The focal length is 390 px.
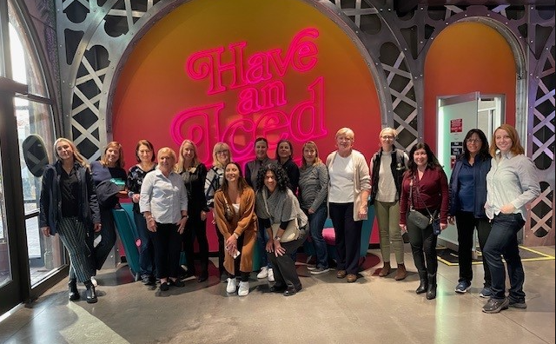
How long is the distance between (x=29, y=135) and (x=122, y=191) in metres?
1.06

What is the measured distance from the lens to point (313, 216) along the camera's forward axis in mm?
4152

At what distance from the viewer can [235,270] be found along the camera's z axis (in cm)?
380

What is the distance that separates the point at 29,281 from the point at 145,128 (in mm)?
2086

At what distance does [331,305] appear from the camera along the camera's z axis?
3395mm

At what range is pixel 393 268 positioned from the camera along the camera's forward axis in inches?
170

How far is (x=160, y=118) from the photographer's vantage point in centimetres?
485

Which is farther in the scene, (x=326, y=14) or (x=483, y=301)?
(x=326, y=14)

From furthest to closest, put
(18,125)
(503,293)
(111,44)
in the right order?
(111,44) → (18,125) → (503,293)

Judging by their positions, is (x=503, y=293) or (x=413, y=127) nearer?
(x=503, y=293)

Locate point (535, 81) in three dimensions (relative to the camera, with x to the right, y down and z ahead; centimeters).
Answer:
(335, -118, 507)

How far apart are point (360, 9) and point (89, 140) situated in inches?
145

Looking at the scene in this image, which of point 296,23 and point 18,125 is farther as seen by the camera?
point 296,23

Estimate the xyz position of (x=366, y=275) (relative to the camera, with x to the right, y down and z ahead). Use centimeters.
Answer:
(93, 110, 412)

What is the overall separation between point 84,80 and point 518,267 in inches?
192

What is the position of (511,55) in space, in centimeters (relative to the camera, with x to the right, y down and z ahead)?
(313, -157, 523)

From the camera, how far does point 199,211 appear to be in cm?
405

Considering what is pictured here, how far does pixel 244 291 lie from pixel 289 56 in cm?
290

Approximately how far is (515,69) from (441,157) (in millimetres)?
1541

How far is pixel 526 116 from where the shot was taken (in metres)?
5.10

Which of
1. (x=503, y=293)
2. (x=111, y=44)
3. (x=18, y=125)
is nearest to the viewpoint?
(x=503, y=293)

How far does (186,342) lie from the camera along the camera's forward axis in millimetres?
2803

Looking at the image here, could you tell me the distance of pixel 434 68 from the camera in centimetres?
518
